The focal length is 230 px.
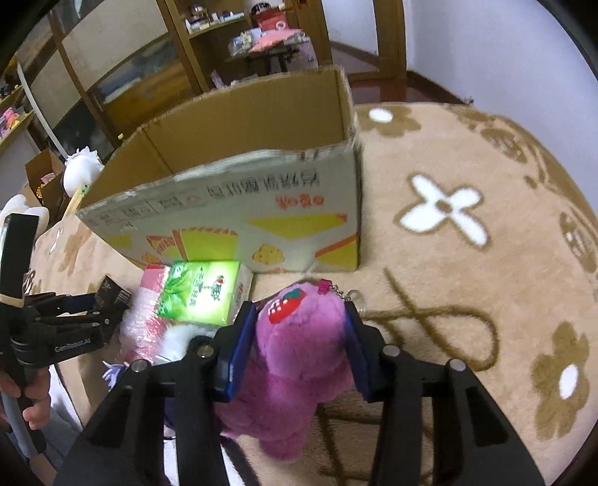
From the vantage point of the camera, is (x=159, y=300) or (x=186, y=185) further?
(x=159, y=300)

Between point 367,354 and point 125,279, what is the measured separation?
0.291m

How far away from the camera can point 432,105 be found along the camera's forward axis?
0.934ft

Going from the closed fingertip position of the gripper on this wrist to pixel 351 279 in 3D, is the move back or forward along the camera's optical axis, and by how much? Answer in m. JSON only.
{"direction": "forward", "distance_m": 0.044}

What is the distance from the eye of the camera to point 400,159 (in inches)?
8.97

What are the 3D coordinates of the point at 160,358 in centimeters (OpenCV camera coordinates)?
(-9.8, 7.8, 13.0)

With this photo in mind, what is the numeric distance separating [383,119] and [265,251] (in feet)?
0.856

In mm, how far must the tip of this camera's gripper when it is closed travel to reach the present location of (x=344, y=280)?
57

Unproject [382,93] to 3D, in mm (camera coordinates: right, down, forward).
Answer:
(624, -1144, 1334)

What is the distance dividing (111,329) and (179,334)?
0.370 feet

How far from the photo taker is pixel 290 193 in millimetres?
109

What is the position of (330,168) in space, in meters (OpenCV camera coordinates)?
(0.014, -0.034, 0.094)

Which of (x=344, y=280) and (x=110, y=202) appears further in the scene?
(x=344, y=280)

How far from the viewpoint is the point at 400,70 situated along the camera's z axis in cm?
138.5

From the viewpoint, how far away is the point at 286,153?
9.0 cm

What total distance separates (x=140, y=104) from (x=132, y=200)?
1.454m

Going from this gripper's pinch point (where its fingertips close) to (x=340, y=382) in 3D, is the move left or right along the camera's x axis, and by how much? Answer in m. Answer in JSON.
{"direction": "right", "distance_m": 0.020}

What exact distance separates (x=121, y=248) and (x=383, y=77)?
214.9 centimetres

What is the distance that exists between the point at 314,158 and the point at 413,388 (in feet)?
0.302

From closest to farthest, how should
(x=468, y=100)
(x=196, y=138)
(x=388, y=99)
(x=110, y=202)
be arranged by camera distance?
1. (x=110, y=202)
2. (x=196, y=138)
3. (x=468, y=100)
4. (x=388, y=99)

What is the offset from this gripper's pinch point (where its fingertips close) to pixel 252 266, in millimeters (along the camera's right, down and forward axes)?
(-38, -22, 52)

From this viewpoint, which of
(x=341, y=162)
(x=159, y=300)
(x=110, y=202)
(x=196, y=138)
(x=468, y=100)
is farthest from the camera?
(x=468, y=100)

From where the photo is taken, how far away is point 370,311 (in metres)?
0.156

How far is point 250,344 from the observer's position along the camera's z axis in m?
0.096

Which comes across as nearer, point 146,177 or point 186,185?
point 186,185

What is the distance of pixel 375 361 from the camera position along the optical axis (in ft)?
0.233

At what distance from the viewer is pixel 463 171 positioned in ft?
0.650
